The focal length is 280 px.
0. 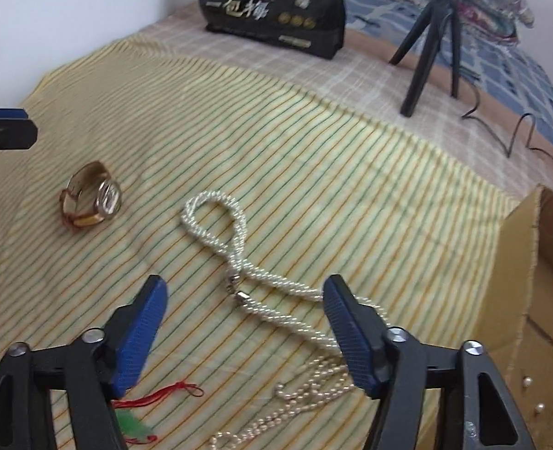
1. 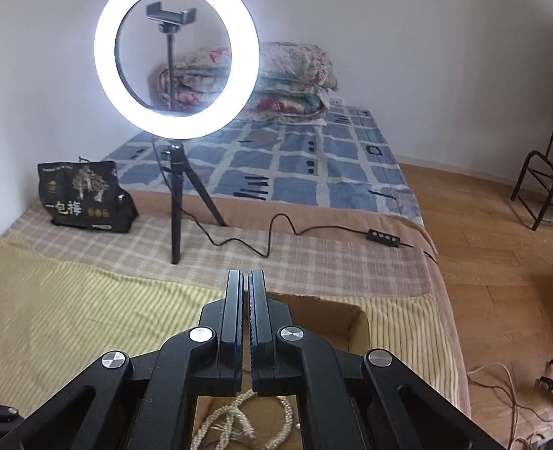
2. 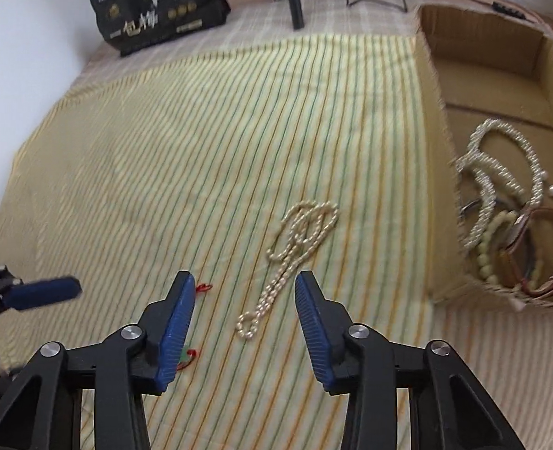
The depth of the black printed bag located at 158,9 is 0.335 metres.
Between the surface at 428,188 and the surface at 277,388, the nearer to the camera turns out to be the surface at 277,388.
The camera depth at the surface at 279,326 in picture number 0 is 0.169 metres.
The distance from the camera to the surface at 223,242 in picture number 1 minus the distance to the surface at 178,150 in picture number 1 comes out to 0.090 metres.
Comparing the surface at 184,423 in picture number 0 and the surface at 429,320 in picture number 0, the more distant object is the surface at 429,320 in picture number 0.
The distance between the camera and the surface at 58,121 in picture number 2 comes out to 0.361 metres.
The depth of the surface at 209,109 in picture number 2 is 0.267 metres.
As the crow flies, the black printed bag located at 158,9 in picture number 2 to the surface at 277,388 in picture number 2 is 0.524 metres.
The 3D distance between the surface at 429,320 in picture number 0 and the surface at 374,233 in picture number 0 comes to 0.078 metres.
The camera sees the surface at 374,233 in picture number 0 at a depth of 0.206 metres.
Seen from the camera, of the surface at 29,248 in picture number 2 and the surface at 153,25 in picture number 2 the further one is the surface at 153,25 in picture number 2.
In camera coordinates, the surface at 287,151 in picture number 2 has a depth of 0.218 metres.
